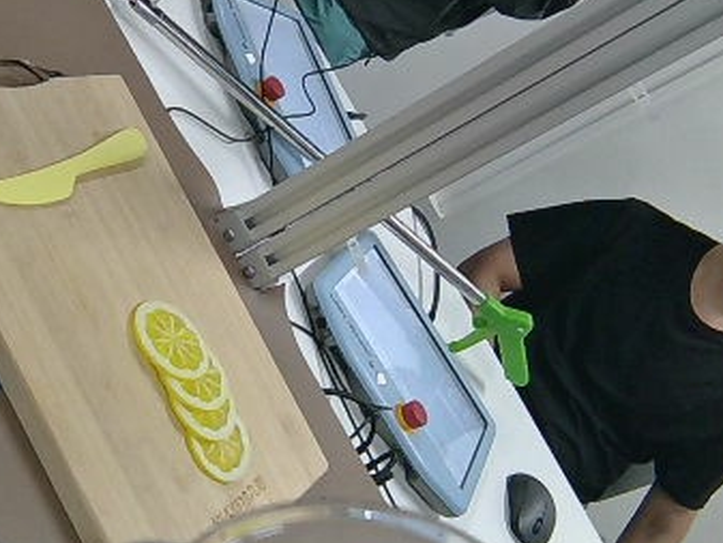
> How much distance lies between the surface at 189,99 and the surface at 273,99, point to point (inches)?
4.8
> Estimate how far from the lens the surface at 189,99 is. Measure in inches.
41.3
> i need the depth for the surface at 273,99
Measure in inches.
44.8
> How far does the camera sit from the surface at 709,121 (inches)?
98.0
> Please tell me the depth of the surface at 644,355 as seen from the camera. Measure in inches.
67.2
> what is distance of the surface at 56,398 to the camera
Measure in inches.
20.6
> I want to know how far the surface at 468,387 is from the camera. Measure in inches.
49.1
